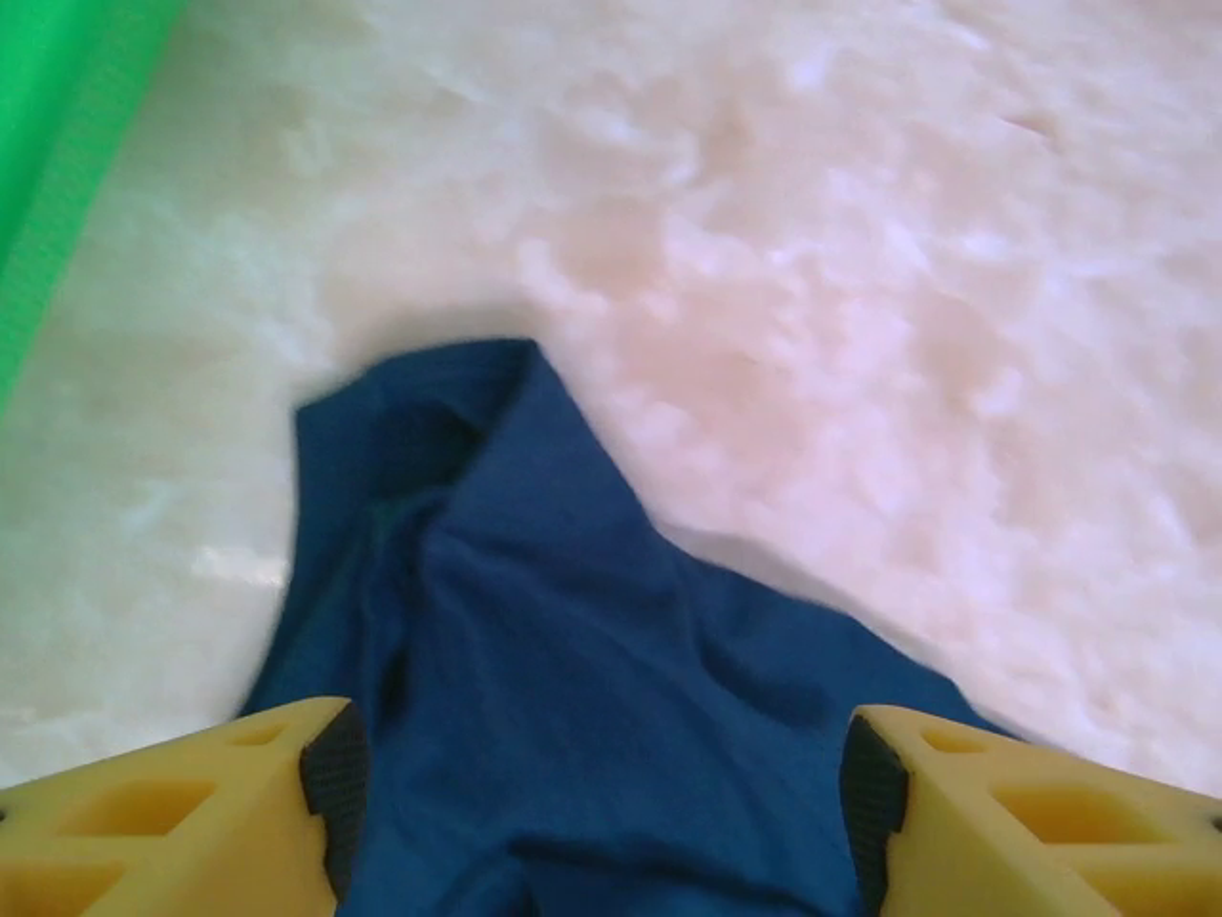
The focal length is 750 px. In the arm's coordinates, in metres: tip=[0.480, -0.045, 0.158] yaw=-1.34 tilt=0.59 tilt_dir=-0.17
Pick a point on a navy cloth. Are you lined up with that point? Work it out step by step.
Navy cloth: at (608, 717)
Spot straight below the gripper: (490, 616)
Gap right in the image ≈ 0.036 m
Gap up in the image ≈ -0.031 m
Image right, in the arm's axes = (cos(yaw), sin(yaw)) = (cos(-1.34), sin(-1.34)) = (0.229, -0.973)
Image up, in the arm's axes = (-sin(yaw), cos(yaw)) = (0.973, 0.229)
Move = gap right × image right + gap up × image up = 0.036 × (0.229, -0.973) + (-0.031) × (0.973, 0.229) = (-0.022, -0.042) m
New position = tip + move = (0.480, -0.045) + (-0.022, -0.042) = (0.458, -0.087) m
Distance to move = √((-0.022)² + (-0.042)²) = 0.047 m
Lined up (within 0.02 m)? 0.047 ≥ 0.02, so no
